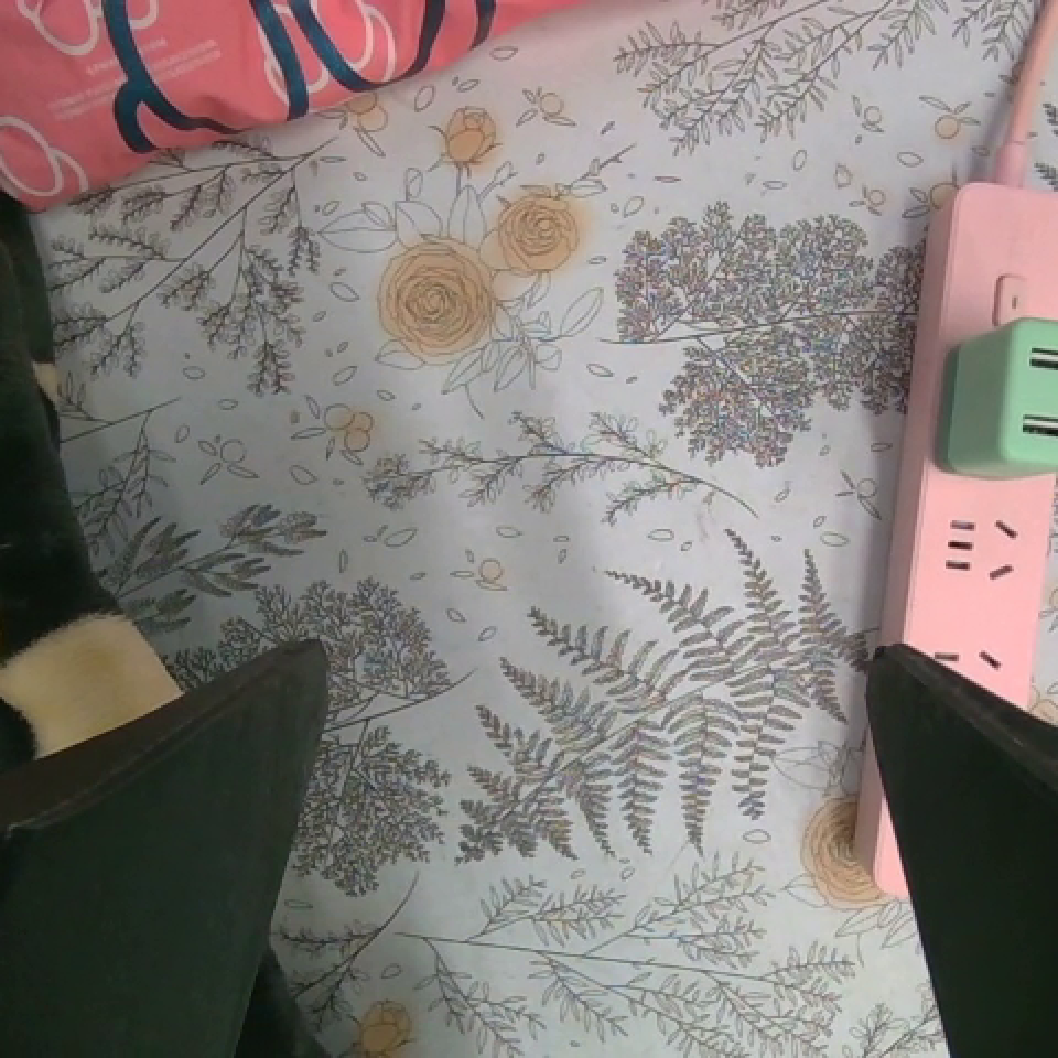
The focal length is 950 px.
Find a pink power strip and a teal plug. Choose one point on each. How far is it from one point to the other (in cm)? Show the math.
Pink power strip: at (968, 556), depth ≈ 30.0 cm
Teal plug: at (1019, 373), depth ≈ 25.3 cm
Difference in the image plane ≈ 5.0 cm
Depth difference = 30.0 - 25.3 = 4.7 cm
Straight-line distance = √(difference in the image plane² + depth difference²) = √(5.0² + 4.7²) = 6.9 cm
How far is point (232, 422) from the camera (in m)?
0.315
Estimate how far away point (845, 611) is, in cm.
32.7
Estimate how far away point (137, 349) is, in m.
0.313
